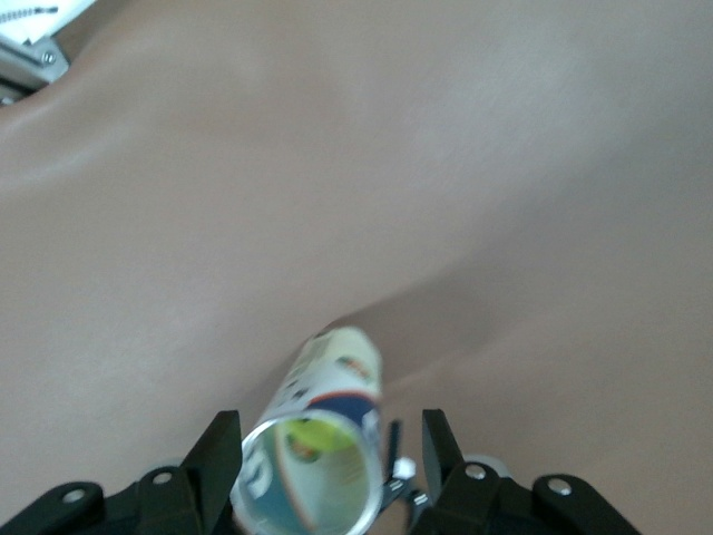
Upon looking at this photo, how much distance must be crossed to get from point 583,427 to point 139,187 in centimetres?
48.6

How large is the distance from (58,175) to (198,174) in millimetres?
139

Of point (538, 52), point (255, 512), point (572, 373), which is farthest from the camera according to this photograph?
point (572, 373)

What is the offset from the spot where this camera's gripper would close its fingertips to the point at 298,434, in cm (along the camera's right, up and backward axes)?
(-2.6, -4.1, -9.8)

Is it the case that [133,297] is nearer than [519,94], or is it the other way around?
[519,94]

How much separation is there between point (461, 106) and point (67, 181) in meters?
0.382

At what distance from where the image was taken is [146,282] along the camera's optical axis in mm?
420

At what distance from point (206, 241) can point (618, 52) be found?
0.414 metres

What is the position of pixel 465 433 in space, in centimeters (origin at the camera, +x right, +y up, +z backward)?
(10.4, -16.0, -42.1)

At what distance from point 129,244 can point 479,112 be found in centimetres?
35.4

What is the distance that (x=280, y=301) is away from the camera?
41.7 cm

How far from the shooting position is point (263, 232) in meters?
0.411

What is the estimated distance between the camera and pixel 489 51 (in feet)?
1.264

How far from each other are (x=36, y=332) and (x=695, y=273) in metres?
0.641

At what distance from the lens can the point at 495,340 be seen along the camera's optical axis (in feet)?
1.346

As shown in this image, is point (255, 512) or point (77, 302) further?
point (77, 302)

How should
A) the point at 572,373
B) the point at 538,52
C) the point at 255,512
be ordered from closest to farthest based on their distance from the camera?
the point at 255,512, the point at 538,52, the point at 572,373

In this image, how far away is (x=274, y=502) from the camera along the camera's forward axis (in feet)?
0.741

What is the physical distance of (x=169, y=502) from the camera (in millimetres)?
100

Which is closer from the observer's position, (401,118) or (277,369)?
(401,118)

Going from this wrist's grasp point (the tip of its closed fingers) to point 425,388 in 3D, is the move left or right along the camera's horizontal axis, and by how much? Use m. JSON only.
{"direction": "right", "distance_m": 0.075}

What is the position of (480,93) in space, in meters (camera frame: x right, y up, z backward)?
(0.110, 0.160, -0.389)

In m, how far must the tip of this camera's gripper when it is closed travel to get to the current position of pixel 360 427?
0.064

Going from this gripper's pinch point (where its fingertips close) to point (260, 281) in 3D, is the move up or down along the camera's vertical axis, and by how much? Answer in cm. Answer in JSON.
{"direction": "up", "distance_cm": 4.8}

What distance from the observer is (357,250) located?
0.408 m

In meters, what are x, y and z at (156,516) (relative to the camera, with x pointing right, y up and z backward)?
(-0.043, -0.053, -0.091)

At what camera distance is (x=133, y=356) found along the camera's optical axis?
1.406ft
